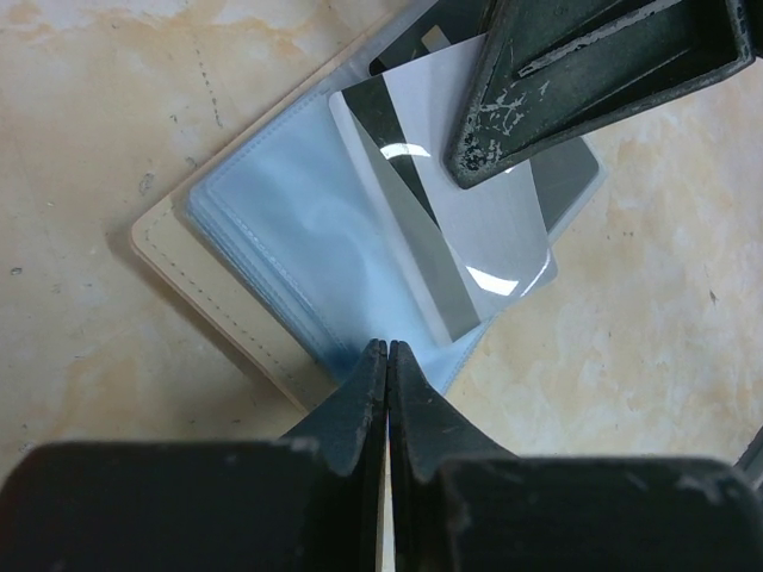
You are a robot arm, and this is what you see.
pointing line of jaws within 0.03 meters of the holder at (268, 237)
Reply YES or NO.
NO

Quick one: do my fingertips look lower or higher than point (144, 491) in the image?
higher

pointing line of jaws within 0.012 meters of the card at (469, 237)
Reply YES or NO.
NO

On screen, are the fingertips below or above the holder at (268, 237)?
below

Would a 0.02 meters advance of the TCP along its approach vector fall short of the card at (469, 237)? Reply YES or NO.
YES

